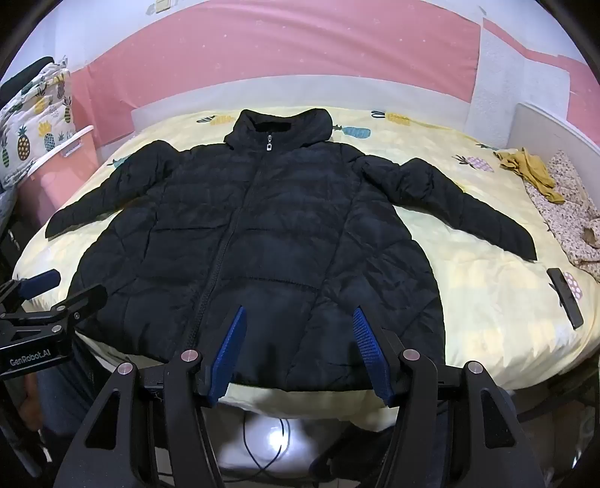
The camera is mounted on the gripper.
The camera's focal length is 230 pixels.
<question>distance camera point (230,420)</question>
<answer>0.472 m</answer>
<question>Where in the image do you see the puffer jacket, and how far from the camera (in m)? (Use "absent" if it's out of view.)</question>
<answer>(259,240), 0.272 m</answer>
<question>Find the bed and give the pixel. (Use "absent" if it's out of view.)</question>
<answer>(484,300)</answer>
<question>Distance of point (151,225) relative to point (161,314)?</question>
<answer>0.179 m</answer>
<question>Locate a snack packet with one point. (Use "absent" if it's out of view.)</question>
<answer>absent</answer>
